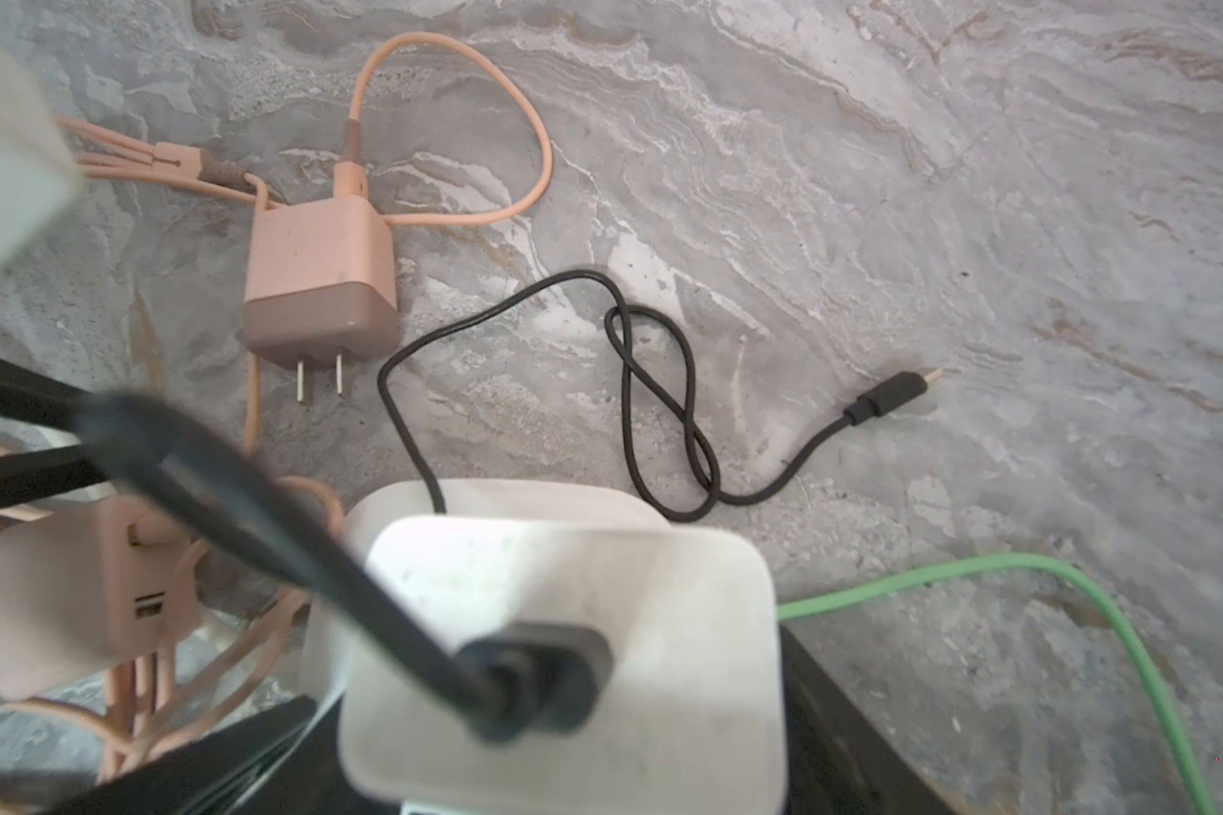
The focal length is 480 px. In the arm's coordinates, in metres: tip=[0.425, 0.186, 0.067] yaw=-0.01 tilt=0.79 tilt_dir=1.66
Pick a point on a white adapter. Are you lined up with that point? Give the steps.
White adapter: at (71, 594)
Spot straight below the gripper: (593, 619)
Offset right in the image ~ -0.131 m
Offset up in the image ~ 0.009 m
Image right, in the arm's axes = (cos(yaw), sin(yaw)) = (cos(-0.01), sin(-0.01)) = (1.000, -0.010)
Image up, in the arm's axes = (-sin(yaw), cos(yaw)) = (0.010, 1.000)
Move = offset right * image right + offset up * image up = -0.131 * (1.000, -0.010) + 0.009 * (0.010, 1.000) = (-0.131, 0.010) m
New position = tip + move = (0.425, 0.186) + (-0.131, 0.010) = (0.294, 0.196) m
Length of the move = sqrt((-0.131)**2 + 0.010**2) = 0.131 m
Lined up (within 0.02 m)? 0.131 >= 0.02, so no
